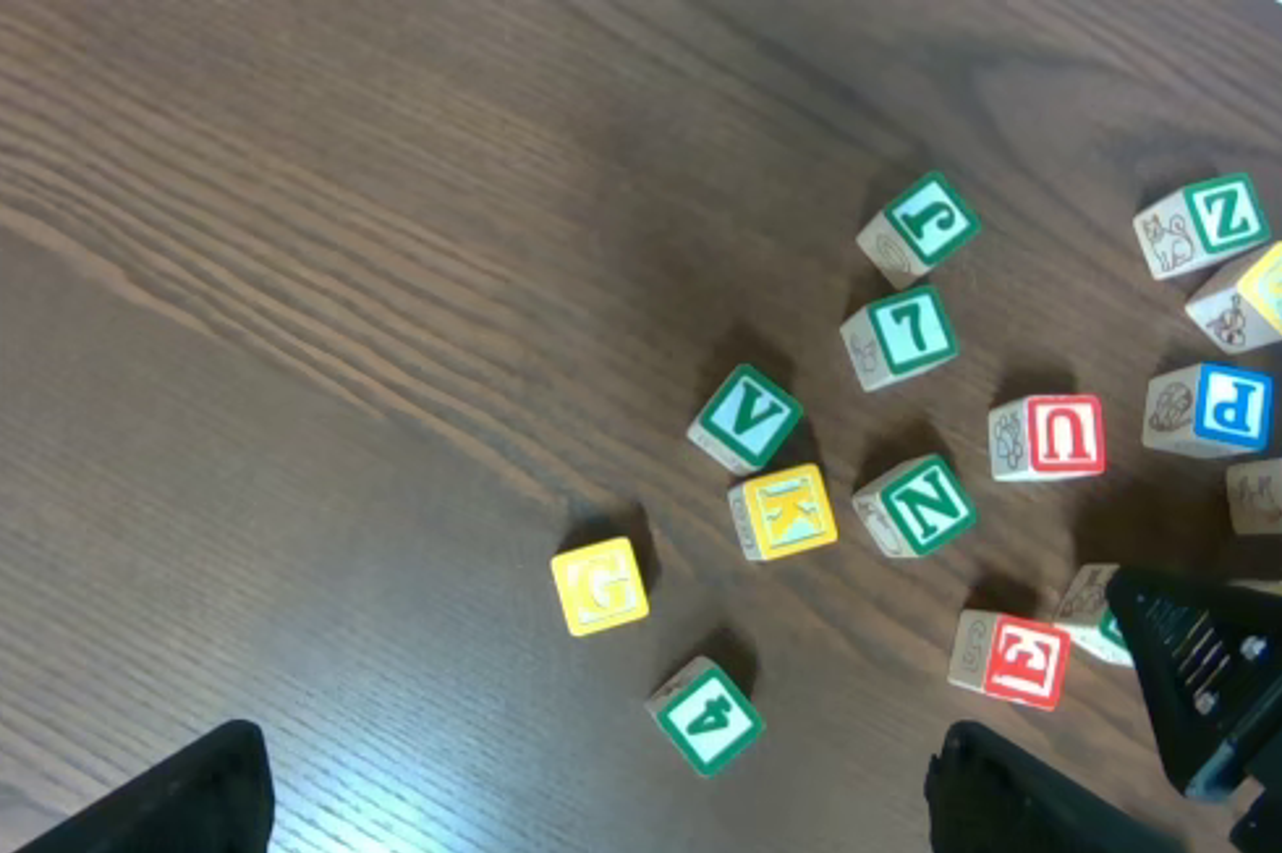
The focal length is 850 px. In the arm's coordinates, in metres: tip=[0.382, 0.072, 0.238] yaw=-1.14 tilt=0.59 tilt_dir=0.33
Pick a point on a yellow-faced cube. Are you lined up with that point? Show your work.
Yellow-faced cube: at (597, 574)
Spot straight below the gripper: (550, 637)
Gap right in the picture: about 0.016 m
Gap up in the picture: about 0.025 m
Picture right, in the arm's axes = (cos(yaw), sin(yaw)) = (cos(-1.14), sin(-1.14)) = (0.418, -0.909)
Picture up, in the arm's axes = (-sin(yaw), cos(yaw)) = (0.909, 0.418)
Move = gap right * picture right + gap up * picture up = 0.016 * (0.418, -0.909) + 0.025 * (0.909, 0.418) = (0.029, -0.004) m
Goal = tip + move = (0.382, 0.072) + (0.029, -0.004) = (0.411, 0.068) m
Length of the move = sqrt(0.029^2 + (-0.004)^2) = 0.029 m
Lined up (within 0.02 m)? 0.029 >= 0.02, so no
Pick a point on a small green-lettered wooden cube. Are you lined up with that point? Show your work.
Small green-lettered wooden cube: at (898, 336)
Spot straight below the gripper: (550, 637)
Gap right in the picture: about 0.131 m
Gap up in the picture: about 0.117 m
Picture right, in the arm's axes = (cos(yaw), sin(yaw)) = (cos(-1.14), sin(-1.14)) = (0.418, -0.909)
Picture up, in the arm's axes = (-sin(yaw), cos(yaw)) = (0.909, 0.418)
Move = gap right * picture right + gap up * picture up = 0.131 * (0.418, -0.909) + 0.117 * (0.909, 0.418) = (0.161, -0.070) m
Goal = tip + move = (0.382, 0.072) + (0.161, -0.070) = (0.543, 0.002) m
Length of the move = sqrt(0.161^2 + (-0.070)^2) = 0.176 m
Lined up (within 0.02 m)? 0.176 >= 0.02, so no
